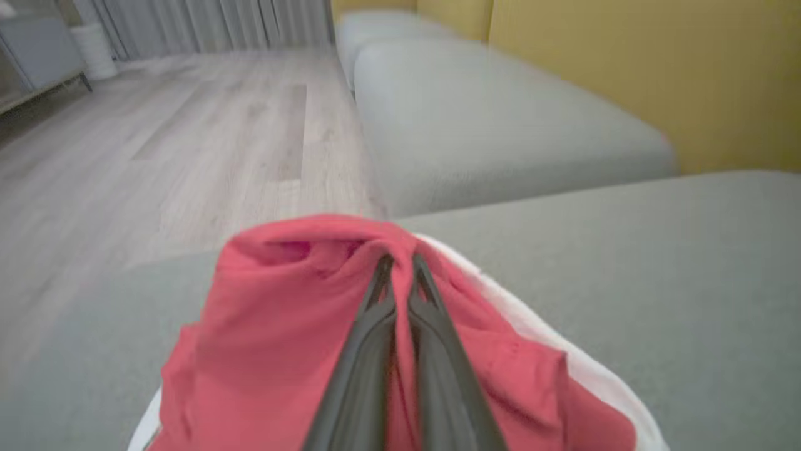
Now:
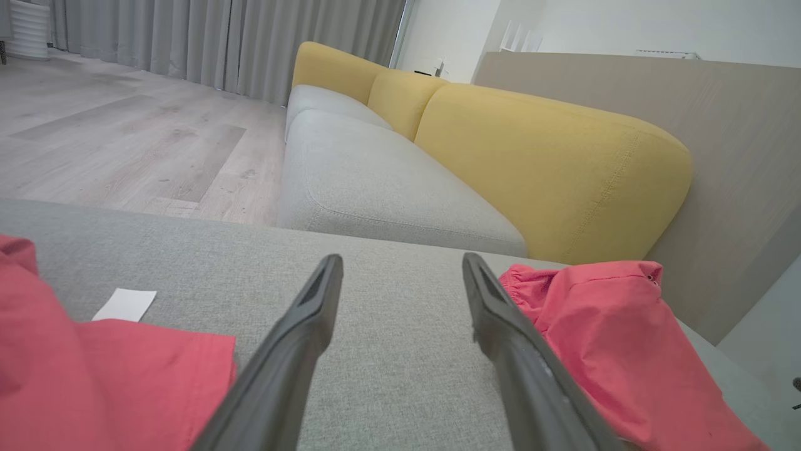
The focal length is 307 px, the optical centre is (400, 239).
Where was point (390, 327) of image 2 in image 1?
[611, 330]
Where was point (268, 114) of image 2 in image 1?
[319, 60]
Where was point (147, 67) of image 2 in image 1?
[198, 49]
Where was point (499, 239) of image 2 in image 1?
[643, 154]
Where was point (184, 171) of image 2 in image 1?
[275, 150]
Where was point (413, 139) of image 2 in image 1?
[487, 41]
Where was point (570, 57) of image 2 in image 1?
out of view
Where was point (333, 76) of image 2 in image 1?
out of view
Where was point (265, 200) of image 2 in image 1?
[354, 159]
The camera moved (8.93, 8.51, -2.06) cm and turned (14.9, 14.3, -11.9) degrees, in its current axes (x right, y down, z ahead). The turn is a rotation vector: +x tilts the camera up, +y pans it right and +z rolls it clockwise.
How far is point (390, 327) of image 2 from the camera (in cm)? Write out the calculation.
In image 1: (611, 330)
Lens distortion: small
With the camera's turn undone = (611, 330) rotated by (-14.9, -14.3, 11.9) degrees = (502, 444)
Shift in y = 444 - 327 = 117 px
Pixels from centre = 444 - 239 = 205 px
Depth = (focal length * move down - pixels from centre * move ahead) / shift = (307 * 8.51 - 205 * (-2.06)) / 117 = (2612.57 - (-422.3)) / 117 = 3034.87 / 117 = 25.9 cm
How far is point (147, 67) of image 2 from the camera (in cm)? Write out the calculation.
In image 1: (198, 49)
Lens distortion: too large to triangulate
Depth by eye ≈ 265.6 cm
